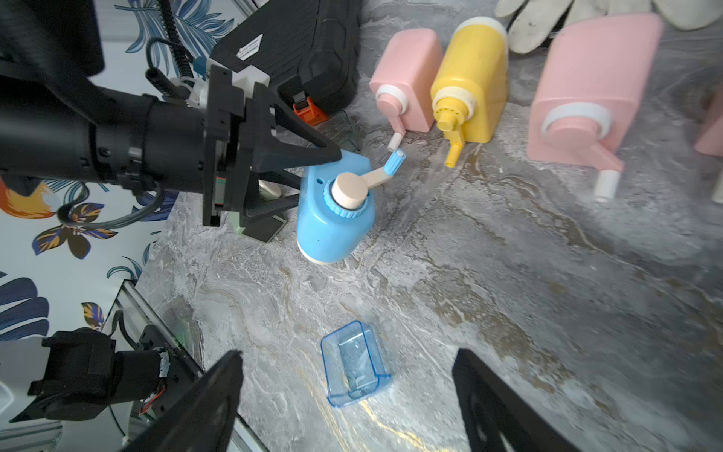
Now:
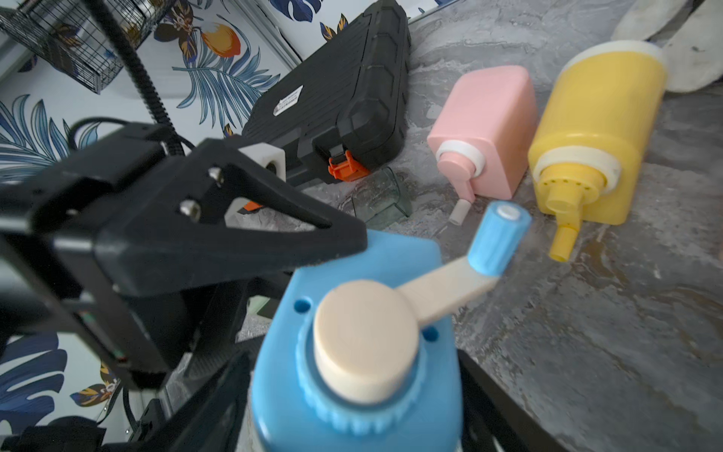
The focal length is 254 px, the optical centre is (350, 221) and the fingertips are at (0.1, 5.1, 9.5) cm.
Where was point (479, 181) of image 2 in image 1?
[407, 118]
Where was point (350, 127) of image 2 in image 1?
[310, 75]
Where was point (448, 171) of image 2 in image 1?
[384, 109]
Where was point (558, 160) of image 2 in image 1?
[444, 95]
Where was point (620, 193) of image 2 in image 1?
[478, 118]
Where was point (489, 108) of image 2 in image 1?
[409, 61]
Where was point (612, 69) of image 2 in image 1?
[473, 36]
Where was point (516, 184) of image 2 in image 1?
[431, 120]
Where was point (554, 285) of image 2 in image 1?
[449, 185]
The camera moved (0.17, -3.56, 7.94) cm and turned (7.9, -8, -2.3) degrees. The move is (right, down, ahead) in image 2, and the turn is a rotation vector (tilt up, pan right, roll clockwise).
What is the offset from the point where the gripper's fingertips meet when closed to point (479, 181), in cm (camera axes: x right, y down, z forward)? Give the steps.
Same point in image 1: (407, 118)
Lens distortion: small
Without the rotation = (407, 118) rotated by (-7.9, 8, 2.3) degrees = (446, 157)
Parallax in x = 446 - 479 = -33 px
Pixels from centre = 446 - 350 = 96 px
Depth = (focal length × move right - pixels from centre × move ahead) / parallax = (254 × 0.17 - 96 × 7.94) / (-33) = (43.18 - 762.24) / (-33) = -719.06 / (-33) = 21.8 cm
Right of the camera ≈ 11.2 cm
Down from the camera ≈ -3.2 cm
From the fingertips = (right, down, depth) - fingertips = (11.2, -3.2, 21.8) - (0.1, 5.1, 9.5) = (11.1, -8.3, 12.3) cm
Between the fingers? no
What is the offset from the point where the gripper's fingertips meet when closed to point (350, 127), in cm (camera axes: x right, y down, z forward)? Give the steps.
Same point in image 1: (310, 75)
Lens distortion: small
Without the rotation = (310, 75) rotated by (-7.9, 8, 2.3) degrees = (352, 119)
Parallax in y = 119 - 127 = -8 px, too small to triangulate
Depth ≈ 28.9 cm
Right of the camera ≈ 0.0 cm
Down from the camera ≈ -10.0 cm
From the fingertips = (right, down, depth) - fingertips = (0.0, -10.0, 28.9) - (0.1, 5.1, 9.5) = (-0.1, -15.1, 19.4) cm
Between the fingers? no
